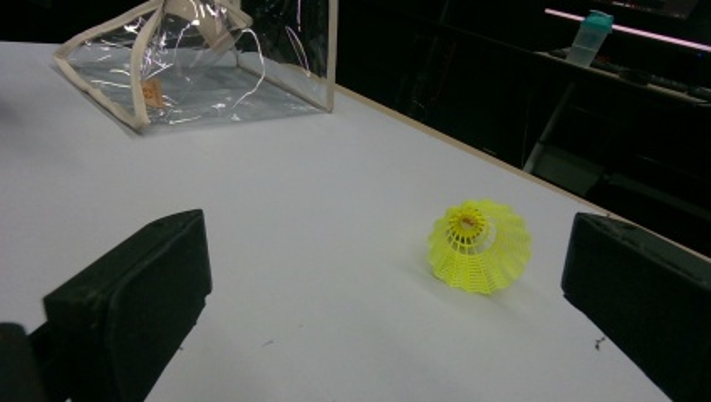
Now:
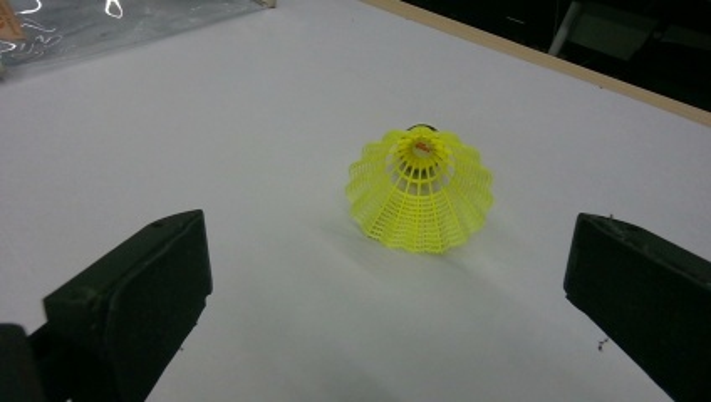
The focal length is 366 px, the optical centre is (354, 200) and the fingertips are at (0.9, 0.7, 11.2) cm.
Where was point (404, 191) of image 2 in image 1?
[456, 251]
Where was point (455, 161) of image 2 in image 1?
[496, 230]
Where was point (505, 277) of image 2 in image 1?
[534, 315]
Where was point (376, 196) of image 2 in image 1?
[441, 250]
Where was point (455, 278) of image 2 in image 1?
[501, 312]
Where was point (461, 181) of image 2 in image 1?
[502, 245]
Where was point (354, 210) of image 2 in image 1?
[431, 254]
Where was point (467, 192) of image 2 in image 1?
[508, 251]
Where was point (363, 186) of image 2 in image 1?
[435, 240]
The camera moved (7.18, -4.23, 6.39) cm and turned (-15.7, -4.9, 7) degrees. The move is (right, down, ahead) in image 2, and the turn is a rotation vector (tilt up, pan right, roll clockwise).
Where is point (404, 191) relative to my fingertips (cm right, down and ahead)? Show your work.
In image 1: (456, 251)
Lens distortion: small
With the camera's turn undone = (456, 251) rotated by (15.7, 4.9, -7) degrees = (491, 135)
Shift in x = 491 − 404 = 87 px
Pixels from centre = 491 − 354 = 137 px
Depth = (focal length × move right − pixels from centre × move ahead) / shift = (366 × 7.18 − 137 × 6.39) / 87 = (2627.88 − 875.43) / 87 = 1752.45 / 87 = 20.1 cm
Right of the camera = (x − centre x) × depth / focal length = (404 − 354) × 20.1 / 366 = 2.7 cm
Down from the camera = (y − centre y) × depth / focal length = (191 − 200) × 20.1 / 366 = -0.5 cm
Offset = (right, down, depth) − fingertips = (2.7, -0.5, 20.1) − (0.9, 0.7, 11.2) = (1.8, -1.2, 8.9) cm
Between the fingers? no
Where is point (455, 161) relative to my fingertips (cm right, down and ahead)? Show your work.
In image 1: (496, 230)
Lens distortion: small
With the camera's turn undone = (496, 230) rotated by (15.7, 4.9, -7) degrees = (534, 107)
Shift in x = 534 − 455 = 79 px
Pixels from centre = 534 − 354 = 180 px
Depth = (focal length × move right − pixels from centre × move ahead) / shift = (366 × 7.18 − 180 × 6.39) / 79 = (2627.88 − 1150.2) / 79 = 1477.68 / 79 = 18.7 cm
Right of the camera = (x − centre x) × depth / focal length = (455 − 354) × 18.7 / 366 = 5.2 cm
Down from the camera = (y − centre y) × depth / focal length = (161 − 200) × 18.7 / 366 = -2.0 cm
Offset = (right, down, depth) − fingertips = (5.2, -2.0, 18.7) − (0.9, 0.7, 11.2) = (4.3, -2.7, 7.5) cm
Between the fingers? no
